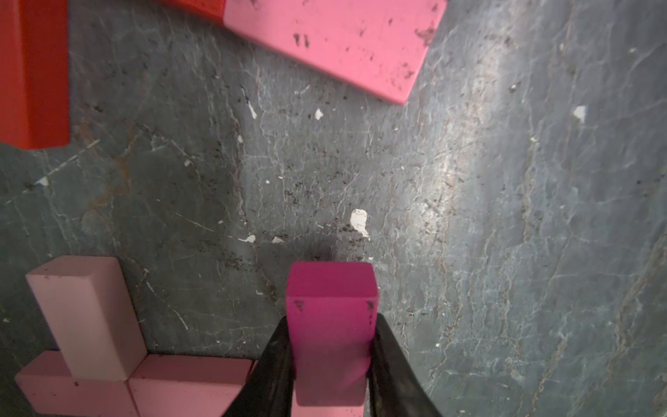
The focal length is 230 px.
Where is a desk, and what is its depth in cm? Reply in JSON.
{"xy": [468, 216], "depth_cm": 10.0}
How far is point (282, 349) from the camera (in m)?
0.075
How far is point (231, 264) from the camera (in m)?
0.112
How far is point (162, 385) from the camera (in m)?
0.119
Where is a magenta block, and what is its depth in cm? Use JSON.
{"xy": [332, 324], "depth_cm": 7.2}
